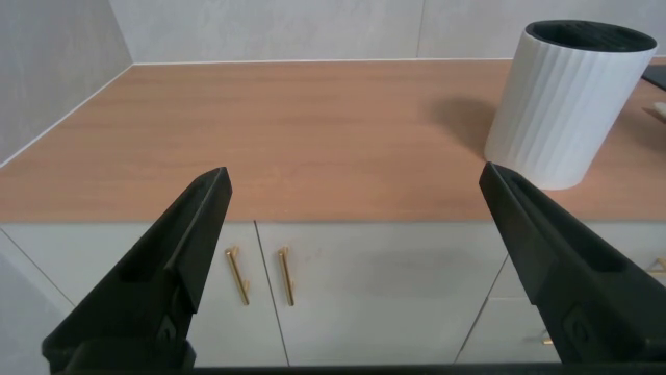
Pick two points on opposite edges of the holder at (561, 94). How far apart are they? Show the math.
Physical size: about 14.6 cm
Edge pixels: (510, 67), (613, 122)
Size in pixels = sqrt((613 - 510)^2 + (122 - 67)^2) = 117 px
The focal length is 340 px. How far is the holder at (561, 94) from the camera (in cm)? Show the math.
Depth = focal length * physical size / size in pixels = 340 * 14.6 / 117 = 42.4 cm
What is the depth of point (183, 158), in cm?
56.7
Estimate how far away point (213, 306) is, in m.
0.66
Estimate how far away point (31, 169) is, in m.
0.55
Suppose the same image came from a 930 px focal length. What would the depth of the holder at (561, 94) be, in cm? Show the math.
Depth = focal length * physical size / size in pixels = 930 * 14.6 / 117 = 116.1 cm
